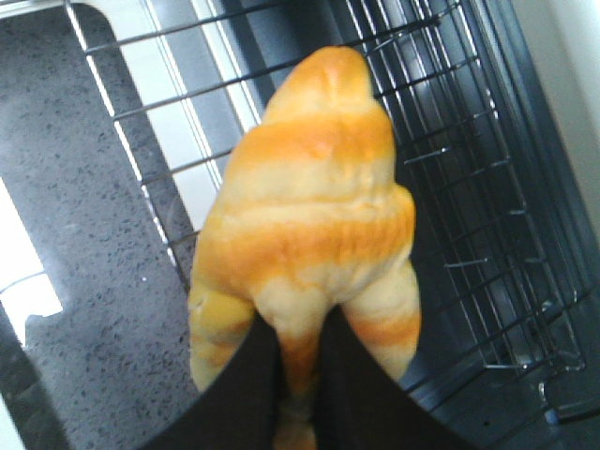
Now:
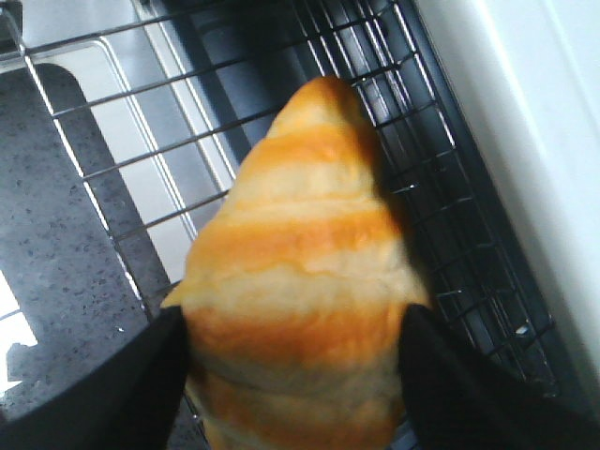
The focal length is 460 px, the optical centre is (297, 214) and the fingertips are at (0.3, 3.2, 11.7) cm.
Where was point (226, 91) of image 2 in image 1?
[255, 36]
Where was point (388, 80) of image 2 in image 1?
[425, 36]
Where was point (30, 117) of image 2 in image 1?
[61, 61]
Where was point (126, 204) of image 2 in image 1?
[153, 154]
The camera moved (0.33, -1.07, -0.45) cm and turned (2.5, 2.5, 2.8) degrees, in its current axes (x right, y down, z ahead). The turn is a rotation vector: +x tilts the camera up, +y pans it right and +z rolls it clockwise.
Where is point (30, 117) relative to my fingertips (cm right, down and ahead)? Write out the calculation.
In image 1: (61, 61)
Lens distortion: small
With the camera's turn undone = (61, 61) rotated by (-2.5, -2.5, -2.8) degrees = (31, 92)
Disparity in y = 92 - 117 = -25 px
Pixels from centre = 92 - 214 = -122 px
Depth = (focal length × move down - pixels from centre × move ahead) / disparity = (460 × (-1.07) - (-122) × (-0.45)) / (-25) = (-492.2 - 54.9) / (-25) = -547.1 / (-25) = 21.9 cm
Right of the camera ≈ -12.5 cm
Down from the camera ≈ -4.5 cm
From the fingertips = (right, down, depth) - fingertips = (-12.5, -4.5, 21.9) - (0.3, 3.2, 11.7) = (-12.8, -7.7, 10.2) cm
Between the fingers? no
